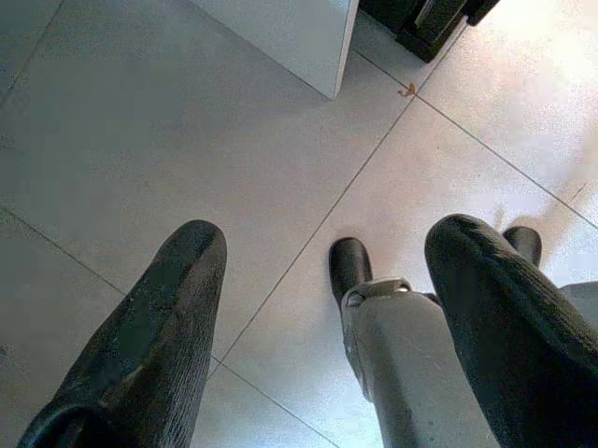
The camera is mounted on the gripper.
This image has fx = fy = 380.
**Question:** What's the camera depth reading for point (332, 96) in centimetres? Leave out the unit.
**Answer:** 58.7

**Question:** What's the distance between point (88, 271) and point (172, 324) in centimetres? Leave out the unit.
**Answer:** 68.4

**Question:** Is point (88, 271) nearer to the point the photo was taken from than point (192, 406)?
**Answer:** no

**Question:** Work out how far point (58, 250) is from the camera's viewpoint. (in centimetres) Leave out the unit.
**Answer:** 64.9

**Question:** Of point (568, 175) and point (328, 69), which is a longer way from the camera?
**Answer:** point (568, 175)

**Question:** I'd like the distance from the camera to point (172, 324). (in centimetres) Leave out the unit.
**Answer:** 6.3

